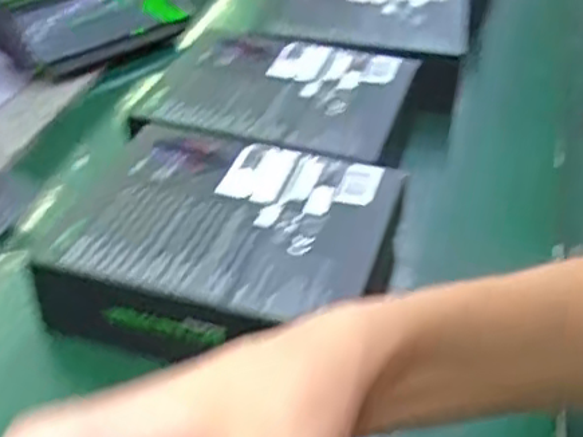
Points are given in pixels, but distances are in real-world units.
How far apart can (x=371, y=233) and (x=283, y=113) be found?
13.3cm

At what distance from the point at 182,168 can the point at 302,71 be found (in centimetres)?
15.6

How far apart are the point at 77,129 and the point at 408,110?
0.875 ft

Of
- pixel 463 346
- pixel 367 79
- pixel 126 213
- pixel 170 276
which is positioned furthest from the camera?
pixel 367 79

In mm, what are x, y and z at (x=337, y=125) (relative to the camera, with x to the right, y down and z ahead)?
(32, -66, 556)

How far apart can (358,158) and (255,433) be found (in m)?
0.344

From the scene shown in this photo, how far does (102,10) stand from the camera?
2.388 ft

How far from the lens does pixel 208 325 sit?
0.411 meters

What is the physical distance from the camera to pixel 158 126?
1.727ft

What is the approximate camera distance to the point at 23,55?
0.663 metres

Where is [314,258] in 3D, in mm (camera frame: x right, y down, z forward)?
(13, 22, 436)

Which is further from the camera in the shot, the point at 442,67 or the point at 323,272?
the point at 442,67

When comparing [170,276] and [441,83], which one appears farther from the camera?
[441,83]

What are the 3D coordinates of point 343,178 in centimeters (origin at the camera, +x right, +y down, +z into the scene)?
(3.3, -2.5, 49.2)

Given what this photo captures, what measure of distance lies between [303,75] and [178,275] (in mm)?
239

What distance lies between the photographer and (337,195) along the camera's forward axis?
479mm

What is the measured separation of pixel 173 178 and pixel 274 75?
155 millimetres

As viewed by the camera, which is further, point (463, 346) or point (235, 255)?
point (235, 255)

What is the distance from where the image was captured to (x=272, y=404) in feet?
0.620

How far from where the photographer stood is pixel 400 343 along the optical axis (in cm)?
23.4

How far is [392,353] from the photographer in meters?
0.229

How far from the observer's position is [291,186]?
487 mm

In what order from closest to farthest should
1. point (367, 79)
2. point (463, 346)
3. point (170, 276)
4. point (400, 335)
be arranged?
point (400, 335), point (463, 346), point (170, 276), point (367, 79)
